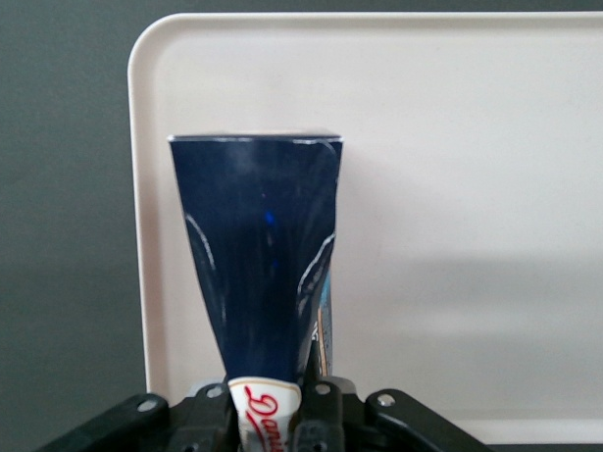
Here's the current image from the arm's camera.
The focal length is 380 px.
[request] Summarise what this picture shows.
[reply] A black gripper is at the bottom of the view by a dark blue package with a white section bearing red lettering, over a pale tray on a dark grey surface.
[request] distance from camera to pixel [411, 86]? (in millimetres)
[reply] 222 millimeters
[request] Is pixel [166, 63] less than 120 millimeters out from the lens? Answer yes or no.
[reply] no
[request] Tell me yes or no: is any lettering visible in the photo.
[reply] Yes, some red lettering
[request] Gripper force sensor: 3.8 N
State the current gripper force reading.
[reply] The gripper force reading is 3.8 N.
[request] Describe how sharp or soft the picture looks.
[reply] Slightly soft and grainy
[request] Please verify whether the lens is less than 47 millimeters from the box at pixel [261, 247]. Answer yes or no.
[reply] no
